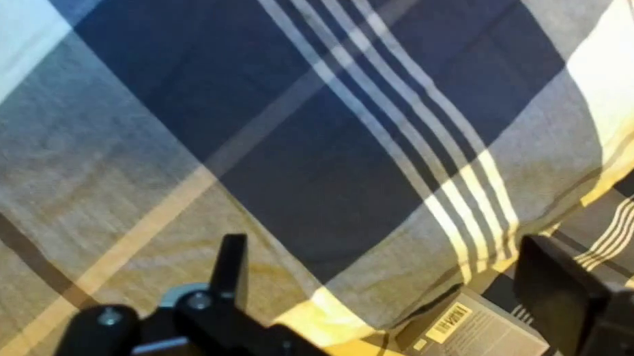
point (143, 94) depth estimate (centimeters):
19
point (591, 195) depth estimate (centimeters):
32
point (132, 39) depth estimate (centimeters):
19
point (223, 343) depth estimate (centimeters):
9
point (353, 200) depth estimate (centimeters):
22
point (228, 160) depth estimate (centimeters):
20
